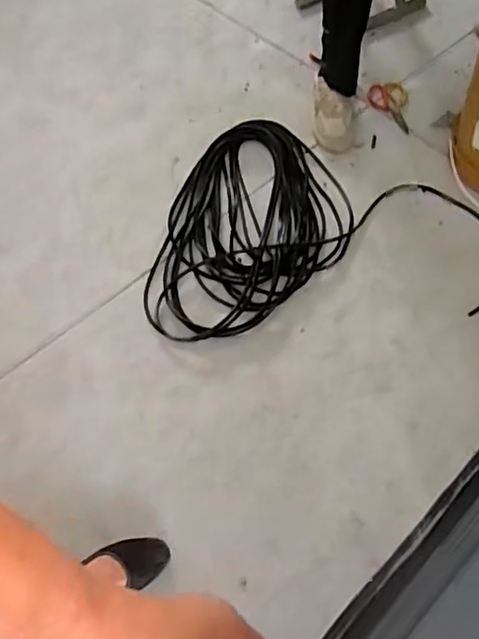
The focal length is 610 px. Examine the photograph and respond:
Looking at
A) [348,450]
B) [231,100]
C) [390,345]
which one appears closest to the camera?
[348,450]

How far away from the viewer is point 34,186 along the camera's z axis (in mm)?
1589

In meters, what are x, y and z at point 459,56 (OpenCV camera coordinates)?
(0.620, -0.731, 1.680)

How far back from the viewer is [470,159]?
4.359 feet

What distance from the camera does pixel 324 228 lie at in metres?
1.381

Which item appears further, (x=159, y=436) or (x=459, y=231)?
(x=459, y=231)

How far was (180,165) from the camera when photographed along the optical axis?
5.140 ft

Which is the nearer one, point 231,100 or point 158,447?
point 158,447

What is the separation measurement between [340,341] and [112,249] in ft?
1.835

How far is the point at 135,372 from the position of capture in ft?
4.290

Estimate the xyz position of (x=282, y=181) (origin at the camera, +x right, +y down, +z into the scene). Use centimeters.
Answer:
(11.1, -33.5, 150.0)

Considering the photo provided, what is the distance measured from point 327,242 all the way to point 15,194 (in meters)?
0.802

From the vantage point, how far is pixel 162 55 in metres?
1.747

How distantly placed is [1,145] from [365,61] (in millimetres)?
996

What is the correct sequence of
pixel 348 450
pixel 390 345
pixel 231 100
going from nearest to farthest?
pixel 348 450
pixel 390 345
pixel 231 100

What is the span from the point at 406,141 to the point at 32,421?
1109 millimetres

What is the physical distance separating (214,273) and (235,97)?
551mm

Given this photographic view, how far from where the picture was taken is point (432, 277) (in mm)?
1319

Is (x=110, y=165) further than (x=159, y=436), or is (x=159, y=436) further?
(x=110, y=165)

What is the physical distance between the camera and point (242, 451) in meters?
1.175

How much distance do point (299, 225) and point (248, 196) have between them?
155mm

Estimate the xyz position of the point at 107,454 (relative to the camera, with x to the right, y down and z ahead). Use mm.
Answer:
(-262, 273, 1251)

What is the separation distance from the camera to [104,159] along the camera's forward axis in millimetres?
1601
